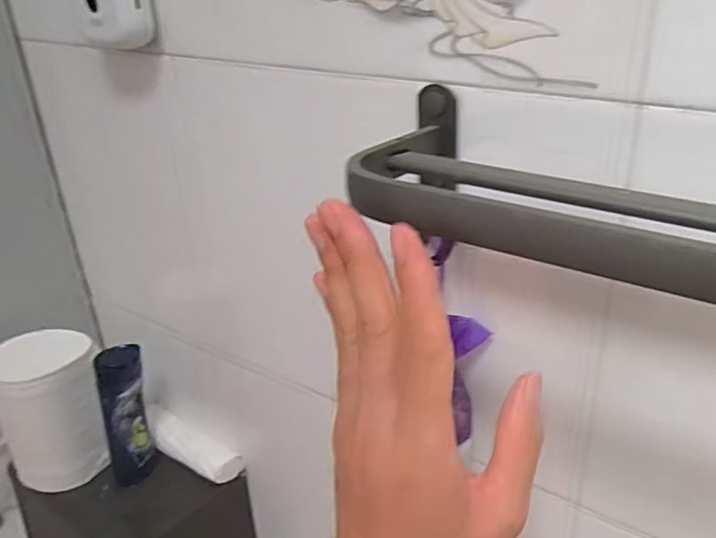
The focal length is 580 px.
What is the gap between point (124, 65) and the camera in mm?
467

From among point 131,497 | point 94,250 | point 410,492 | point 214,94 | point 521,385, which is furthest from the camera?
point 94,250

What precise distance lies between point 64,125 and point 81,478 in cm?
34.0

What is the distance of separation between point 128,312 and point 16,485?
0.657 feet

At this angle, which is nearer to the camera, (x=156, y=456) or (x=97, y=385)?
(x=97, y=385)

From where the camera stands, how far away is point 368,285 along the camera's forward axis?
0.751ft

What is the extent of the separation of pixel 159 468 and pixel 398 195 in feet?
1.61

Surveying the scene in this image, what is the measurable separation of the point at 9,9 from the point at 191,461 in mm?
425

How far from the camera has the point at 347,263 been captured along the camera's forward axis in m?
0.23

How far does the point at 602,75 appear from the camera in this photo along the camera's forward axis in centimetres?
25.5

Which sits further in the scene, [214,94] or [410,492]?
[214,94]

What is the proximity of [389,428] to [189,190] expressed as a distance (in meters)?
0.52

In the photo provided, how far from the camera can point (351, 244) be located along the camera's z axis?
0.746ft

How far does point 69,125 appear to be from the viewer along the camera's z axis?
2.001 ft

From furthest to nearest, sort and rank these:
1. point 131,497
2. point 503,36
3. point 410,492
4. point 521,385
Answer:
point 131,497
point 503,36
point 521,385
point 410,492

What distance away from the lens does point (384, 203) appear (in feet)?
0.79

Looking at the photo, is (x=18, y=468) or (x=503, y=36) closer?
(x=503, y=36)

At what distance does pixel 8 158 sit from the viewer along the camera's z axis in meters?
0.66

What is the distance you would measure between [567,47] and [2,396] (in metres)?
0.55

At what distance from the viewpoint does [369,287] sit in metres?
0.23

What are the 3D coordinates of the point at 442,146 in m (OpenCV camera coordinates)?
(0.048, -0.066, 0.315)

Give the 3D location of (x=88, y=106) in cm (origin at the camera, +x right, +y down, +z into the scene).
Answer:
(-24.9, -15.4, 60.7)

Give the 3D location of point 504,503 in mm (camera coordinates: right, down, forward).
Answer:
(60, 95, 229)
